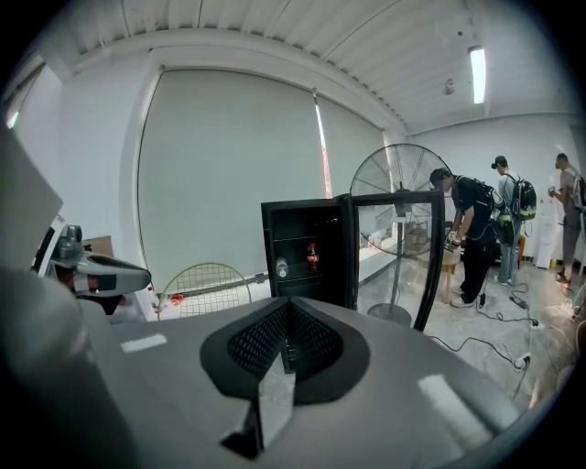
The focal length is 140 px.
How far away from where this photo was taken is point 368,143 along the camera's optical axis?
1.884 meters

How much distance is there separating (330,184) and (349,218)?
3.575ft

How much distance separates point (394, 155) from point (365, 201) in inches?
25.46

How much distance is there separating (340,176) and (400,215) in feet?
4.146

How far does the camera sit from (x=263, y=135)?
3.693 feet

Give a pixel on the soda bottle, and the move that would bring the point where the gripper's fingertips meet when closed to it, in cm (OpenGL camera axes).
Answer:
(312,258), offset (14.7, -11.7, -65.0)

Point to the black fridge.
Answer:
(298, 219)

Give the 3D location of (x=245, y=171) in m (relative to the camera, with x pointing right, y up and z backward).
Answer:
(-0.347, 0.471, -1.084)

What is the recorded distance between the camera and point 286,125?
1222 millimetres

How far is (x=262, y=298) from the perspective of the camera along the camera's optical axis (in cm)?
100.2

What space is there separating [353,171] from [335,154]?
14.73 inches

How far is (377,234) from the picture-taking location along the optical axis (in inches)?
20.83

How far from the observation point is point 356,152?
1.729 meters

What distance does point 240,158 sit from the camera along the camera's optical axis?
1.054 m

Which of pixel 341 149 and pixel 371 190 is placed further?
pixel 341 149

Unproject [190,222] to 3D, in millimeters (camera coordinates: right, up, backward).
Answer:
(-726, 46, -920)

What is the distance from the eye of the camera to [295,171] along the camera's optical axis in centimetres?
129.3

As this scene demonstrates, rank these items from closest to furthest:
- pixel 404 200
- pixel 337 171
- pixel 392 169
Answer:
pixel 404 200, pixel 392 169, pixel 337 171
